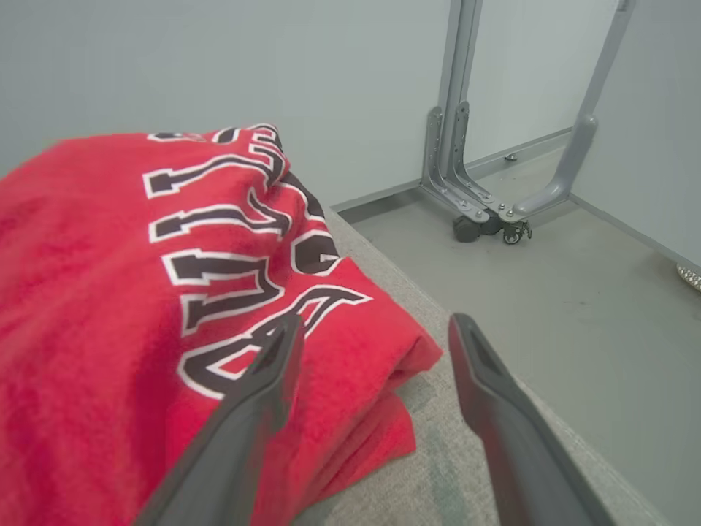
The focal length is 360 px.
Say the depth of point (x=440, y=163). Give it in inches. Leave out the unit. 35
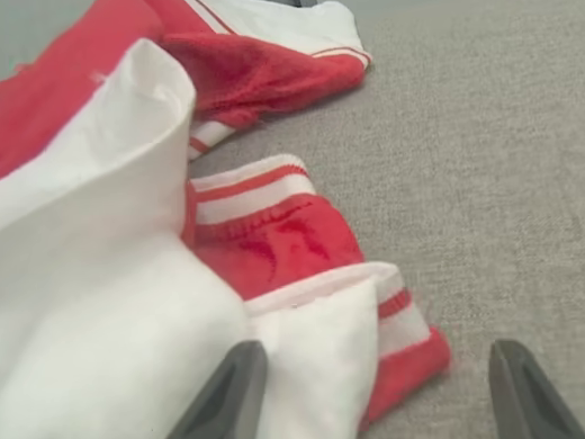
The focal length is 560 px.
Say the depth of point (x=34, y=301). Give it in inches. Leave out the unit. 4
